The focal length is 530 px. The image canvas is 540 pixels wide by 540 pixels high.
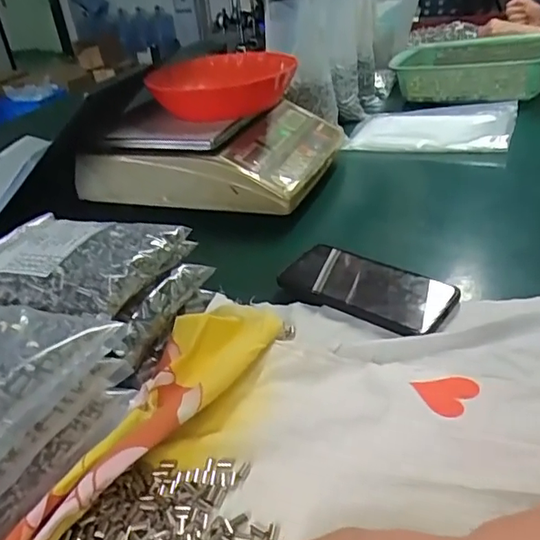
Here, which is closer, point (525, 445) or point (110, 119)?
point (525, 445)

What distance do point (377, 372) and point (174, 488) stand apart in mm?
176

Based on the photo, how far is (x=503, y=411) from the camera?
0.375 metres

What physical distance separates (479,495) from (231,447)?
0.162 meters

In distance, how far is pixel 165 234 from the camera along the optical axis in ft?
1.559

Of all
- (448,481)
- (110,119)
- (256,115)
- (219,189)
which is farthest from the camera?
(110,119)

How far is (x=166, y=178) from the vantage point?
2.228 ft

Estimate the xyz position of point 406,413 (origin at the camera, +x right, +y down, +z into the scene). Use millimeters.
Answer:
(99, 104, 387)

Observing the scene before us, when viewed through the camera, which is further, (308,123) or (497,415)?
(308,123)

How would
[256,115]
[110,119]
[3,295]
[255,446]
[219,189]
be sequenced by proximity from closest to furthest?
[255,446], [3,295], [219,189], [256,115], [110,119]

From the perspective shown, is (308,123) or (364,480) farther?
(308,123)

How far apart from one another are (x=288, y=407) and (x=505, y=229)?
1.201ft

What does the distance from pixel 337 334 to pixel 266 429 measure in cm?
12.0

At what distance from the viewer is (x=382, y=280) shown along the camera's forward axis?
51.2 cm

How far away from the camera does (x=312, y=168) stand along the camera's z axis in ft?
2.330

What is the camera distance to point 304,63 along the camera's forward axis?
909mm

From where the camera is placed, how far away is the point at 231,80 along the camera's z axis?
789mm

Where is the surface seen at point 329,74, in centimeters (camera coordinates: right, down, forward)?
(10.4, -34.2, 93.2)

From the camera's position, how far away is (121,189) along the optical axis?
2.368 ft

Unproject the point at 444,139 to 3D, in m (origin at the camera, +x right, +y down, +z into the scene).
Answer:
(0.268, -0.200, 0.817)

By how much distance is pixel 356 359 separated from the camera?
0.433 m

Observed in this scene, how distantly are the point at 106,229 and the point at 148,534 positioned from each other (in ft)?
0.849

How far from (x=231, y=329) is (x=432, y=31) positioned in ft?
3.888
